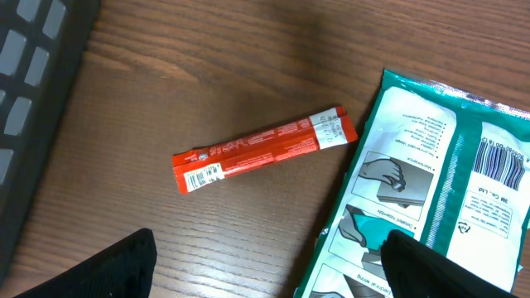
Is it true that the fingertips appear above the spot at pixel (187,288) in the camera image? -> yes
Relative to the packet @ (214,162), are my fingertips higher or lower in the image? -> lower
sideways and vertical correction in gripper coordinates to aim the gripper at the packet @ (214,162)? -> 4.3 cm left, 3.7 cm down
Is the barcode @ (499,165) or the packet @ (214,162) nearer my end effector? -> the packet
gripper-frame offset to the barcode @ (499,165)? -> 17.8 cm right, 2.8 cm down, 10.6 cm forward
